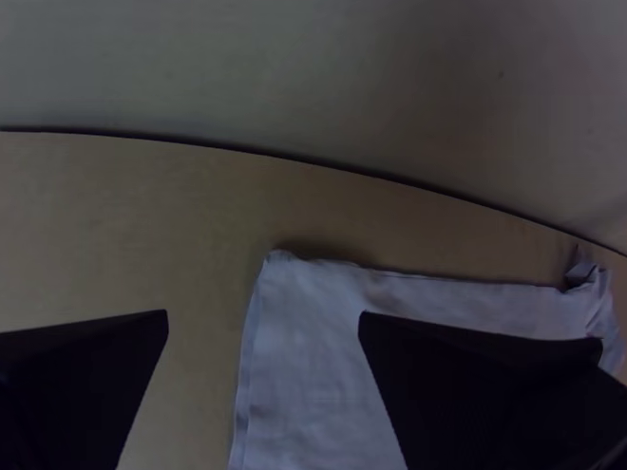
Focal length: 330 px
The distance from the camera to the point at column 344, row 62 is 20.0 cm.
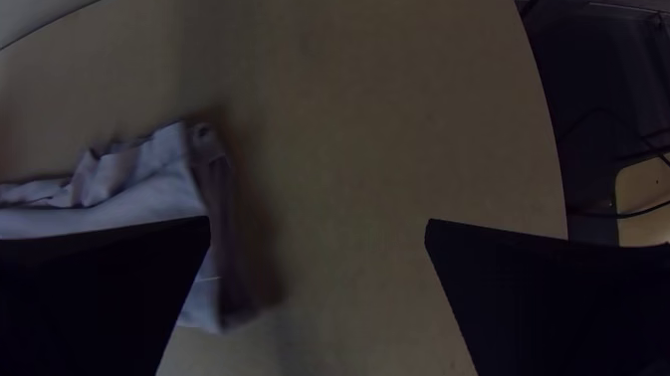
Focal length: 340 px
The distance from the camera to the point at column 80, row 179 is 32.5 cm.
